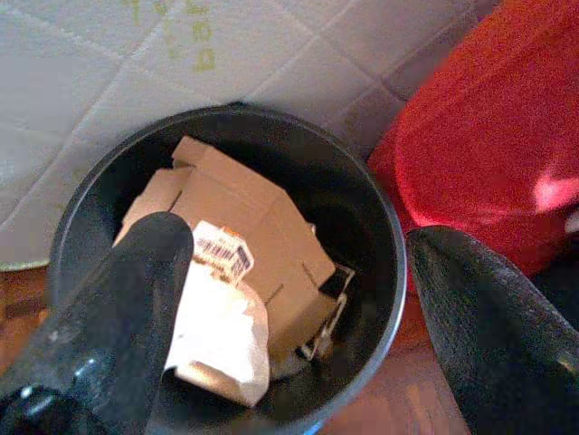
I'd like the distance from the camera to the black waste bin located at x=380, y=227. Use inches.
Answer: 13.6
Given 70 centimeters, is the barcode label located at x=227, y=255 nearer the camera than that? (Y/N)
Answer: Y
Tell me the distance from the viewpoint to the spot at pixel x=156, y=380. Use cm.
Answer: 7.4
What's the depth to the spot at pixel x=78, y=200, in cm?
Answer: 30.9
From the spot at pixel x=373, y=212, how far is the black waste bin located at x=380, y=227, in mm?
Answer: 17
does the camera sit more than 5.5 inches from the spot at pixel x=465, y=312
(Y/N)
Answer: N
